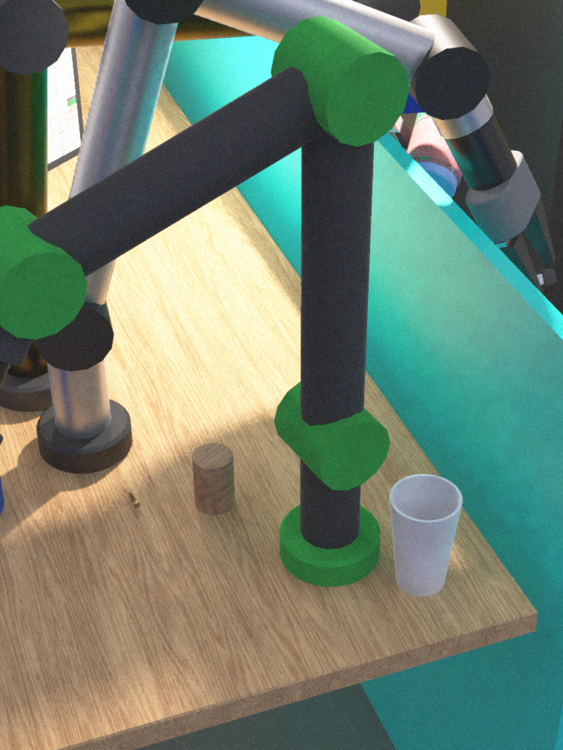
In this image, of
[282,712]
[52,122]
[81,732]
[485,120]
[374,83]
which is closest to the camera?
[374,83]

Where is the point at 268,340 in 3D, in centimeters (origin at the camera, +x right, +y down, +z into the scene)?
(-1.6, -4.4, 175.0)

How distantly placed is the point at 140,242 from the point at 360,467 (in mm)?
336

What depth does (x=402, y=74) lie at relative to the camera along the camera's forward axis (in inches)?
43.43

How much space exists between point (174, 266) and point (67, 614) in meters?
0.646

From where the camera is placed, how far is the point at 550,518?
139.2cm

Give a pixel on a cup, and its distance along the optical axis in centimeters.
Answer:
(423, 537), 133.1 centimeters

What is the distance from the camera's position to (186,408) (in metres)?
1.639

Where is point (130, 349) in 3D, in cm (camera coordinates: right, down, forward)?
(-18.8, -3.1, 173.6)

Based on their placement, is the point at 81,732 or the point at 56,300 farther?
the point at 81,732

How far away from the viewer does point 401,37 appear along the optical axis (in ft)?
4.563

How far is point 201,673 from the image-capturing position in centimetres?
131.2

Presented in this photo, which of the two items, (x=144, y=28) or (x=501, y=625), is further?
(x=501, y=625)

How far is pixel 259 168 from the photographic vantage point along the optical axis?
3.681 ft

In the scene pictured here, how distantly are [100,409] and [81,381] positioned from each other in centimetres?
5.0

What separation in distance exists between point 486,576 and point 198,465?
0.317m

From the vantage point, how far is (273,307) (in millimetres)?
1808

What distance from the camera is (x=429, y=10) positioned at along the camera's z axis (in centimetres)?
389.6
